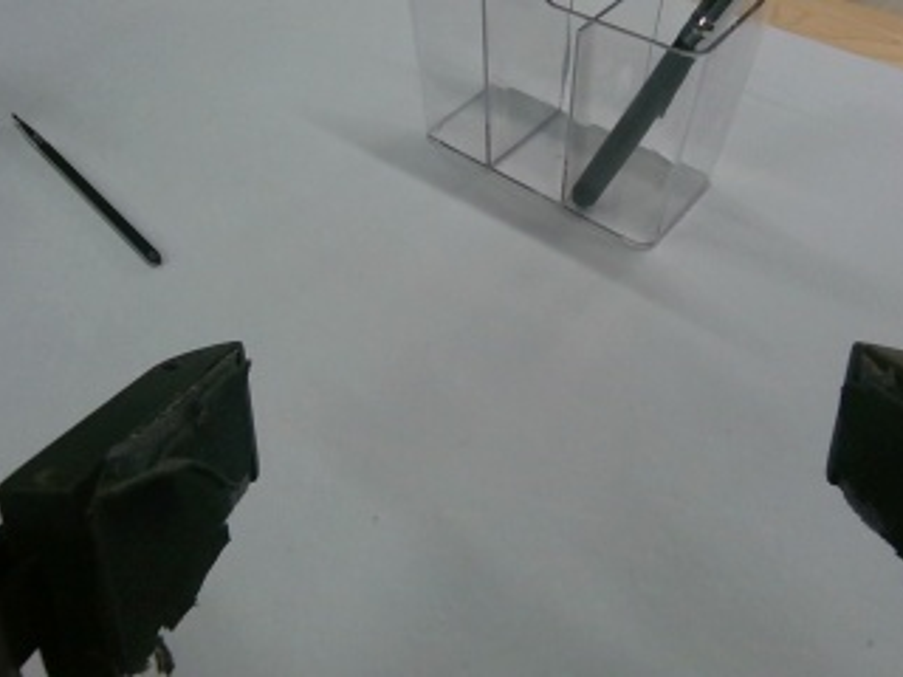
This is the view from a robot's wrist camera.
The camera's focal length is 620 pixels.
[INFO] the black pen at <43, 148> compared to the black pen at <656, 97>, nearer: black pen at <656, 97>
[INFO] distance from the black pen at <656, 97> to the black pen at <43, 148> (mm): 292
